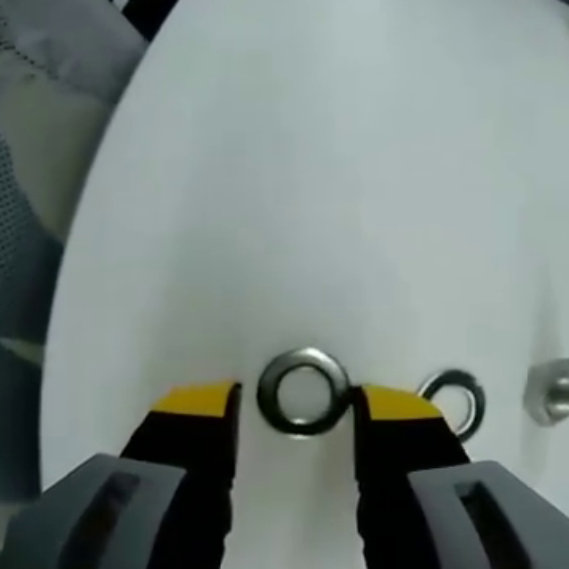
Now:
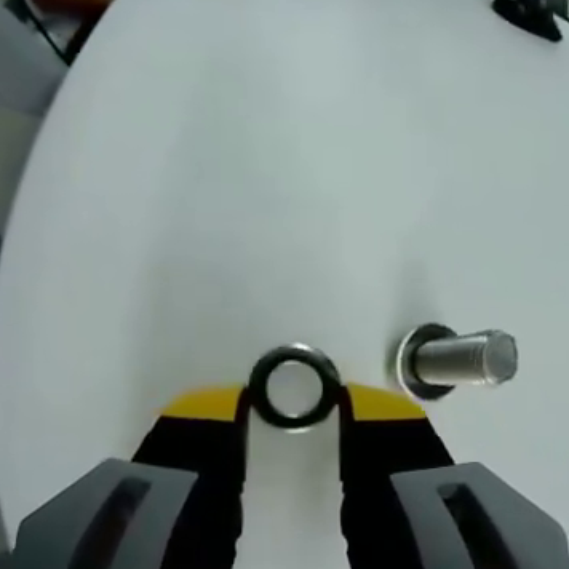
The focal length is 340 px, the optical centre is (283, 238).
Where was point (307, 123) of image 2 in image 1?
[438, 133]
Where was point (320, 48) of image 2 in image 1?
[434, 53]
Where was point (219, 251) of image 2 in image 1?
[361, 270]
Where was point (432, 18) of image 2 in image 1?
[523, 34]
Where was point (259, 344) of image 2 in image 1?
[403, 375]
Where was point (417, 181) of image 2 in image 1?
[538, 204]
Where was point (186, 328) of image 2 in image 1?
[322, 358]
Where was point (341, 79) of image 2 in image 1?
[460, 88]
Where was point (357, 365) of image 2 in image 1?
[491, 392]
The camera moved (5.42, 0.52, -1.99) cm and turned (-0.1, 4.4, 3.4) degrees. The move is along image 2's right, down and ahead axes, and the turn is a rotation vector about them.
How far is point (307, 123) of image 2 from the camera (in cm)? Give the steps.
Match in image 1: (438, 133)
Lens distortion: too large to triangulate
Estimated depth ≈ 19.3 cm
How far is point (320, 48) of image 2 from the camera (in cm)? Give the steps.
Match in image 1: (434, 53)
Lens distortion: too large to triangulate
Estimated depth ≈ 21.9 cm
